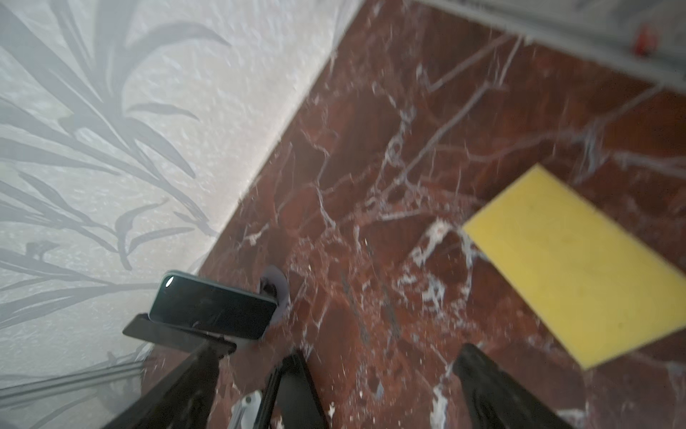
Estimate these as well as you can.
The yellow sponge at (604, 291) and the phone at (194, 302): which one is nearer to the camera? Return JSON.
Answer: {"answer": "yellow sponge"}
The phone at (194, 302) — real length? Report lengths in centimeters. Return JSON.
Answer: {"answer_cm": 14.3}
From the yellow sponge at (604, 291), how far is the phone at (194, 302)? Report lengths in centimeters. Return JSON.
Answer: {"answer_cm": 38.5}
